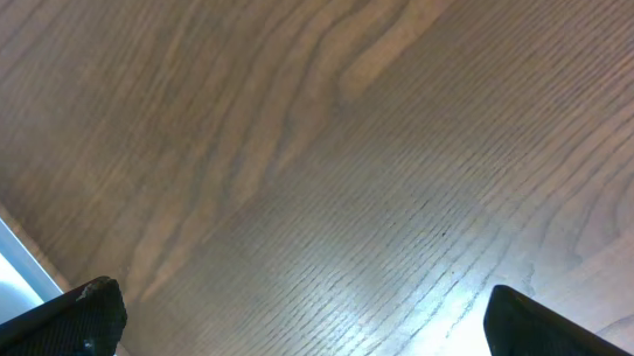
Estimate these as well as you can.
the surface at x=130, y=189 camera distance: 278 mm.
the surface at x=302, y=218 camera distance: 267 mm.
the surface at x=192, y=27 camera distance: 249 mm.
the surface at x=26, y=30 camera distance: 263 mm.
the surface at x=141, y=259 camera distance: 289 mm.
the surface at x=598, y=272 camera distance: 252 mm.
